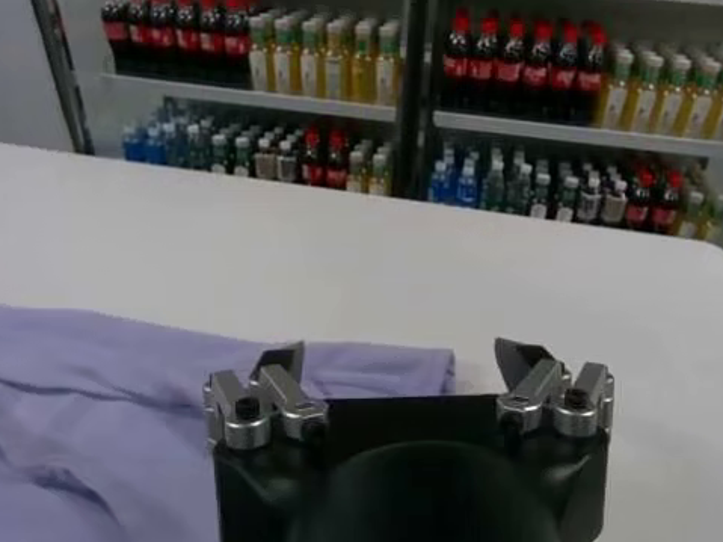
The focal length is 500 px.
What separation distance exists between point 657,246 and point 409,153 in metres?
0.885

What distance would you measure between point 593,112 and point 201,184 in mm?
1108

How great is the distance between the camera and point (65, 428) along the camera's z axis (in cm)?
35.0

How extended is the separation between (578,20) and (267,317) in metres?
1.475

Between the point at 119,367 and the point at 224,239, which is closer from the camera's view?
the point at 119,367

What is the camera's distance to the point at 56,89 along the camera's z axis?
7.647 ft

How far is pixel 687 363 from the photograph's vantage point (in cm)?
40.4

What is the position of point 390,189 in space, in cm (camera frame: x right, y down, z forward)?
(9.1, -24.8, 153.2)

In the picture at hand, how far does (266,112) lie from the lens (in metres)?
1.744

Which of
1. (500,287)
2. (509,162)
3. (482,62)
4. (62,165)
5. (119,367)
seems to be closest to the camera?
(119,367)

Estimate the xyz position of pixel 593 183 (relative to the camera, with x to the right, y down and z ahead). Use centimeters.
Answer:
(66.6, -25.1, 137.2)

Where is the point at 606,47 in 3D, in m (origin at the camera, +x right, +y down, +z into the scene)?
(0.665, -0.608, 1.299)

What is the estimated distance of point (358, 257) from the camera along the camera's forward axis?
0.543 metres

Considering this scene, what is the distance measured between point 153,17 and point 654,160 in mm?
1513

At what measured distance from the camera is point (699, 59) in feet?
3.996

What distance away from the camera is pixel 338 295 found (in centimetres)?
48.4

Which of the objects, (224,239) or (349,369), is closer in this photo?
(349,369)

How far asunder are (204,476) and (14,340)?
0.213 metres

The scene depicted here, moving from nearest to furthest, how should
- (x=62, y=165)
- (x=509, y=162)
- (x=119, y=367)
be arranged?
(x=119, y=367) → (x=62, y=165) → (x=509, y=162)

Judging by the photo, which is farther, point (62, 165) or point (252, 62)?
point (252, 62)

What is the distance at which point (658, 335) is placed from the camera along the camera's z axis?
0.434m

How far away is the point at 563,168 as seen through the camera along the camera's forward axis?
1.476 m

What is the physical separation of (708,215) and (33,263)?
154.4cm
